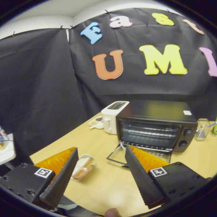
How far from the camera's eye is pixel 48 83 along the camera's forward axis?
0.805 metres

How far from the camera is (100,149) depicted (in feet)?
1.533

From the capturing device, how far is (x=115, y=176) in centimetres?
29.2

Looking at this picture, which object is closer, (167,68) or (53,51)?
(167,68)

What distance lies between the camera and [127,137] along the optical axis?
0.454 metres

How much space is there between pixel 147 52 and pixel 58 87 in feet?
2.981

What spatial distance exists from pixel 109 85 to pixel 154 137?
650 millimetres

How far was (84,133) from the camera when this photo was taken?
63.2cm

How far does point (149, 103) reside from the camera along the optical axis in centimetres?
49.6

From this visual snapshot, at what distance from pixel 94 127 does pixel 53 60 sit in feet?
2.841

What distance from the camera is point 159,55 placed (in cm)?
60.3

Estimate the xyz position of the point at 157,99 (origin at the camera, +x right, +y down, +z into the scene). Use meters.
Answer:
(0.393, -0.084, 0.716)

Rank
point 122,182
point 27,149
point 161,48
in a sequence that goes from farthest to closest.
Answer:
point 27,149, point 161,48, point 122,182

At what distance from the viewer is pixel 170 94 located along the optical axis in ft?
2.147

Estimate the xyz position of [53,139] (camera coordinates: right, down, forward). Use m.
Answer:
(-0.592, 0.375, 0.895)

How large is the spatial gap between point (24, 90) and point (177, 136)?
1126 millimetres

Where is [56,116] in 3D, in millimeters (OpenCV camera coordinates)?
(-533, 90, 907)

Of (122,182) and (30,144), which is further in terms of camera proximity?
(30,144)

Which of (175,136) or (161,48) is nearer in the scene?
(175,136)

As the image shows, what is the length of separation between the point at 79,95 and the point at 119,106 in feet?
2.001

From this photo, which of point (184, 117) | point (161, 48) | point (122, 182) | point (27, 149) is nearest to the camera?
point (122, 182)

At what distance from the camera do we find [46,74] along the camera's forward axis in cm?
77.4

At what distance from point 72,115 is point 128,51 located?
92.5cm
